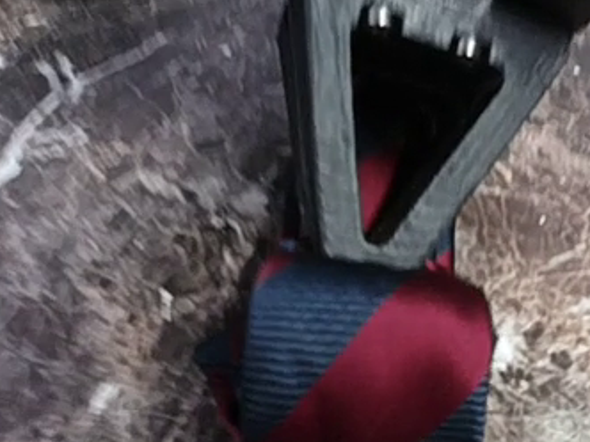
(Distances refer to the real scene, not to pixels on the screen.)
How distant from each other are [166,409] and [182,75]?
0.126 metres

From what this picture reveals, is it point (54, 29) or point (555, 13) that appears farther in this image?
point (54, 29)

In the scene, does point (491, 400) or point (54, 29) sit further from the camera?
point (54, 29)

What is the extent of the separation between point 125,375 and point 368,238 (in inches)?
2.65

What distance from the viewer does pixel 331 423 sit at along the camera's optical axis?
3.70 inches

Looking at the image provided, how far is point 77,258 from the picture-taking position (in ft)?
0.536

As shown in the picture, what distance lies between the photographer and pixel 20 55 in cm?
22.8

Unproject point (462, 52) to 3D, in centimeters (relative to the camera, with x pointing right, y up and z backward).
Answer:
(3.7, 3.7, -12.6)

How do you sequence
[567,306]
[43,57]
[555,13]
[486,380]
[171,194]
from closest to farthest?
[486,380] → [555,13] → [567,306] → [171,194] → [43,57]

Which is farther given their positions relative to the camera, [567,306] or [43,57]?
[43,57]

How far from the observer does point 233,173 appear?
0.184 m

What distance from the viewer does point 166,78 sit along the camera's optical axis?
8.43 inches

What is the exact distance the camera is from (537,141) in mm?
191

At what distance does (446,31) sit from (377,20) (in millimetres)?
16

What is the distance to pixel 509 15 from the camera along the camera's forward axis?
0.124m

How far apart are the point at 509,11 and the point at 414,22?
2.2 centimetres

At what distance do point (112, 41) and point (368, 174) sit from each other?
137 millimetres

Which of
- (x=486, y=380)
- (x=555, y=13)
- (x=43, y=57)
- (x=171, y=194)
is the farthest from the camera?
(x=43, y=57)

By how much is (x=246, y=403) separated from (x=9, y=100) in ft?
0.550

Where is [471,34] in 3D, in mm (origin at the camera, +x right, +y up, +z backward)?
(39, 41, -125)

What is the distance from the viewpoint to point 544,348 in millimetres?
142

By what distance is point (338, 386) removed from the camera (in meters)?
0.093

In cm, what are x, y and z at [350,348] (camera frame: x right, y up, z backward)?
(0.9, -2.0, -9.4)
